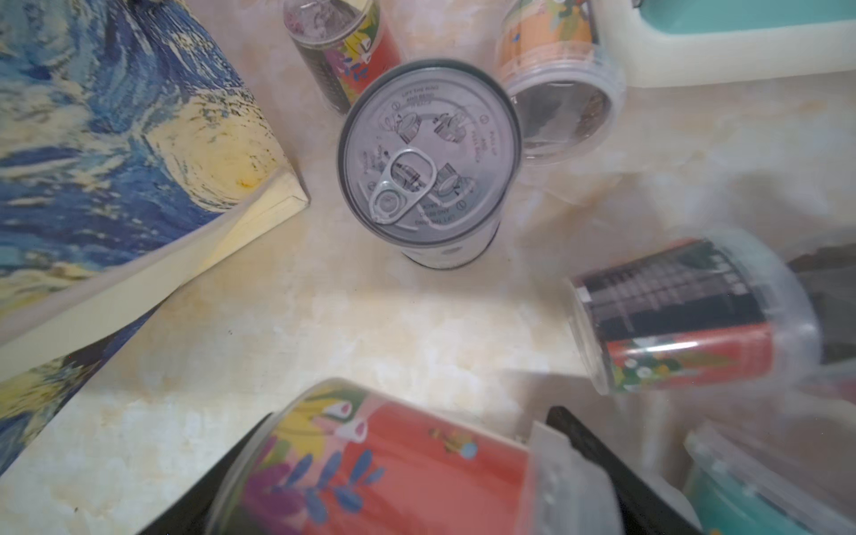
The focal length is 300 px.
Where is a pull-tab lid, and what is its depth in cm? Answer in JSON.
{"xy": [430, 153], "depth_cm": 12.2}
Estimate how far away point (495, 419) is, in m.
0.177
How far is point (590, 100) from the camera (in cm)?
14.4
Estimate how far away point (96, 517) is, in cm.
21.4
